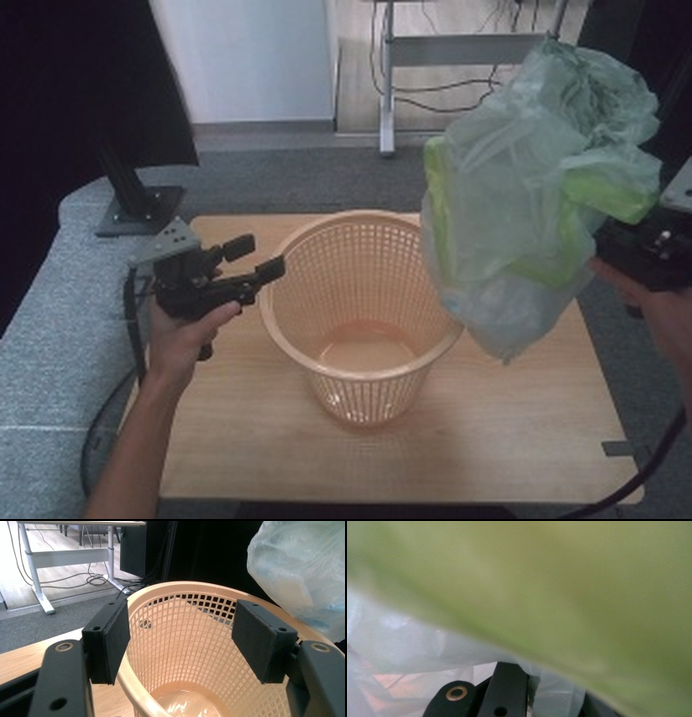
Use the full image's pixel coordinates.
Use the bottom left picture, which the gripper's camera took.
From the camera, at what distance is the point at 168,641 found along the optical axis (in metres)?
0.343

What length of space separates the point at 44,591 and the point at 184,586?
1.996 metres

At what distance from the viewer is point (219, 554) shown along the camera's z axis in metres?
1.461

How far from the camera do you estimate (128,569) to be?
7.172ft

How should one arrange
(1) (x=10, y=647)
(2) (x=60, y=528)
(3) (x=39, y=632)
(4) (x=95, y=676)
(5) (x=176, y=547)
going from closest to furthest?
(4) (x=95, y=676) → (1) (x=10, y=647) → (3) (x=39, y=632) → (5) (x=176, y=547) → (2) (x=60, y=528)

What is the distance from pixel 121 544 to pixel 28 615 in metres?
1.179

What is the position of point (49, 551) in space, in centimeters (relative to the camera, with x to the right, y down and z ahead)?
(-109.6, -59.7, 159.4)

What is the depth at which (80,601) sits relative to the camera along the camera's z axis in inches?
69.14

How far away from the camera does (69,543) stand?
3.033 meters

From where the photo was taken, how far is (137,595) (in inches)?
9.62

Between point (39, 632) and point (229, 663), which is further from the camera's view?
point (39, 632)

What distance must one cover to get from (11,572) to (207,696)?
8.204ft

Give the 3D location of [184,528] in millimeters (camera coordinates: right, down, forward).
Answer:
(102, -789, 1576)

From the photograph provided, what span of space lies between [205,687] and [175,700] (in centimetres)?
6.9

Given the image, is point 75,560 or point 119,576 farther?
point 119,576

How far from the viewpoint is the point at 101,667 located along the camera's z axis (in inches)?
3.20

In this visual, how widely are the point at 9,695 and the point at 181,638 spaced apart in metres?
0.303

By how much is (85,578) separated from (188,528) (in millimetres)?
1351

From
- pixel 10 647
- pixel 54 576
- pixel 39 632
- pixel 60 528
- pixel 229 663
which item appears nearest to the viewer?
pixel 229 663

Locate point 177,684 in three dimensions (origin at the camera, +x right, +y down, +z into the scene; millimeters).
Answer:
(11, 140, 391)

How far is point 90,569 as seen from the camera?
2.397 m

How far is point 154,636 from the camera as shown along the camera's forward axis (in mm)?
313

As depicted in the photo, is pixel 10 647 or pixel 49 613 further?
pixel 49 613
